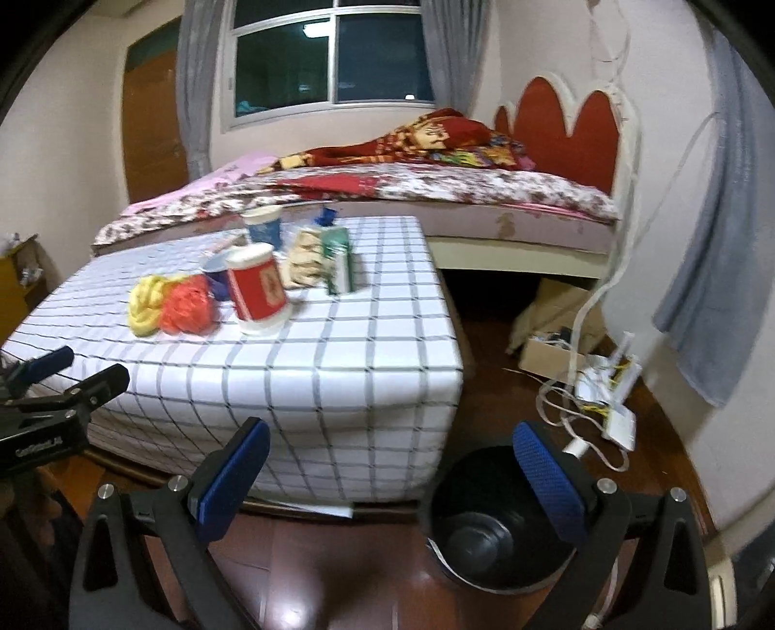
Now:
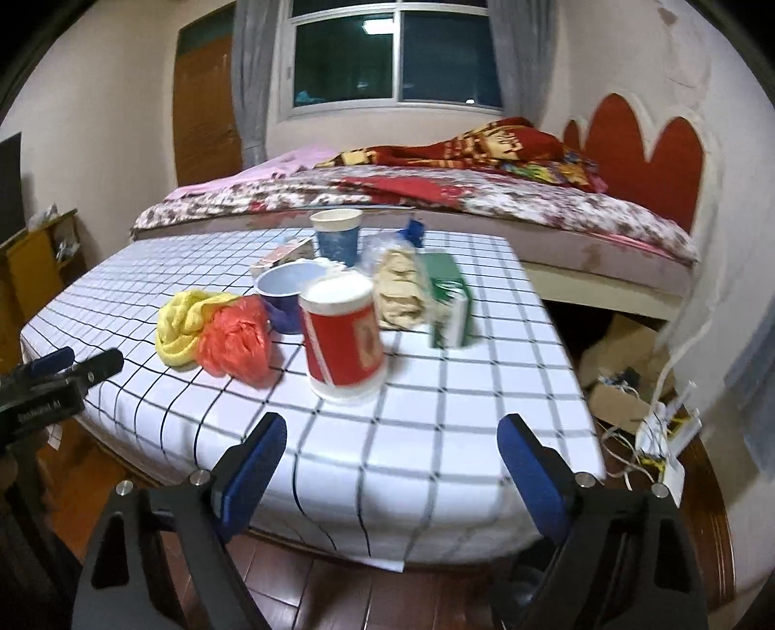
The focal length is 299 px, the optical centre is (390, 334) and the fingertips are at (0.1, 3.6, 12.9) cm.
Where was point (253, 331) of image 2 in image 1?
[198, 295]
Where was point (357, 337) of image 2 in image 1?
[263, 282]
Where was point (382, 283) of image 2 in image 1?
[293, 255]
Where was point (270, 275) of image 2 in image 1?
[211, 260]
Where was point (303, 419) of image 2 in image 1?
[231, 347]
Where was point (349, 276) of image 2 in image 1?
[258, 246]
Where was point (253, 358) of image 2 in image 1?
[198, 312]
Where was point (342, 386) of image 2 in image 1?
[257, 321]
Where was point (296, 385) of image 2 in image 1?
[229, 330]
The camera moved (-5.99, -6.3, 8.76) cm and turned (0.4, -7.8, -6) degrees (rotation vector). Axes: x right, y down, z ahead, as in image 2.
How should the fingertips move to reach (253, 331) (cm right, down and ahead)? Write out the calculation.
In image 1: (198, 295)
Lens distortion: too large to triangulate
Depth by eye ≈ 23.7 cm
Right of the camera ≈ -11.8 cm
Down from the camera ≈ -0.2 cm
Offset = (right, down, depth) - fingertips = (-11.8, -0.2, 23.7) - (0.1, 3.6, 12.9) = (-11.9, -3.8, 10.8) cm
If I closed now, would that point be between the fingertips? no
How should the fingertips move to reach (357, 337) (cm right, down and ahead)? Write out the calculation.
In image 1: (263, 282)
Lens distortion: too large to triangulate
Depth by eye ≈ 20.3 cm
Right of the camera = (x - centre x) × depth / focal length = (357 - 390) × 20.3 / 299 = -2.2 cm
Down from the camera = (y - centre y) × depth / focal length = (337 - 334) × 20.3 / 299 = 0.2 cm
Offset = (right, down, depth) - fingertips = (-2.2, 0.2, 20.3) - (0.1, 3.6, 12.9) = (-2.3, -3.4, 7.4) cm
If I closed now, would that point be between the fingertips? no
